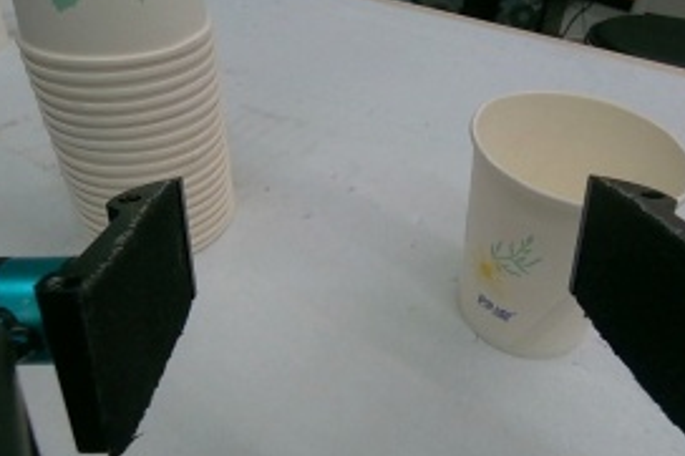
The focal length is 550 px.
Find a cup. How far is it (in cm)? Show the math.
Location: (552, 137)
Edges: (565, 354), (586, 96)
Apparent size = √((586 − 565)² + (354 − 96)²) = 259 px
Actual size ≈ 9.8 cm
Distance from the camera = focal length × actual size / apparent size = 550 × 9.8 / 259 = 20.8 cm
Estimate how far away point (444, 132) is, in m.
0.338
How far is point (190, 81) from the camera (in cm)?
20.4
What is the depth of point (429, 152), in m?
0.321
